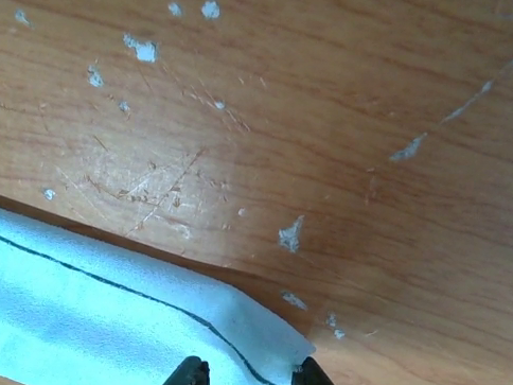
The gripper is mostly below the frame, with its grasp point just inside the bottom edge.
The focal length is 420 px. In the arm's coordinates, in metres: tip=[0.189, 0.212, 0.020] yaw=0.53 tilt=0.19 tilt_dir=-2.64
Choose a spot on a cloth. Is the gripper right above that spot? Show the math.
Cloth: at (59, 312)
Where the gripper would land: (257, 347)
Error right in the picture ≈ -0.054 m
Error up in the picture ≈ 0.003 m
Picture right, in the arm's axes = (cos(yaw), sin(yaw)) = (cos(0.53), sin(0.53)) = (0.863, 0.506)
Picture up, in the arm's axes = (-sin(yaw), cos(yaw)) = (-0.506, 0.863)
Move = error right × picture right + error up × picture up = -0.054 × (0.863, 0.506) + 0.003 × (-0.506, 0.863) = (-0.048, -0.025) m
New position = tip + move = (0.189, 0.212) + (-0.048, -0.025) = (0.141, 0.187) m
Length of the move = √((-0.048)² + (-0.025)²) = 0.054 m
Lined up (within 0.02 m)? 0.054 ≥ 0.02, so no
